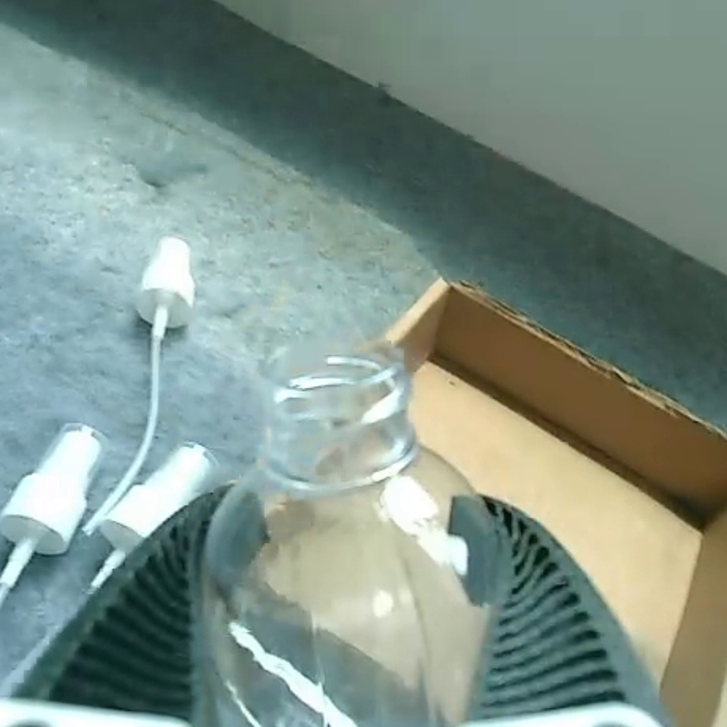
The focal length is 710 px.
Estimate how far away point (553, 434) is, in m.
0.315
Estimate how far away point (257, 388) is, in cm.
29.9
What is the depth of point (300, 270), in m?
0.349
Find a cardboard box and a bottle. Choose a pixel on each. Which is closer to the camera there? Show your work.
Cardboard box: pixel (659, 504), depth ≈ 30.3 cm
Bottle: pixel (350, 570), depth ≈ 10.0 cm
Comparison: 10.0 < 30.3
Closer to the camera: bottle
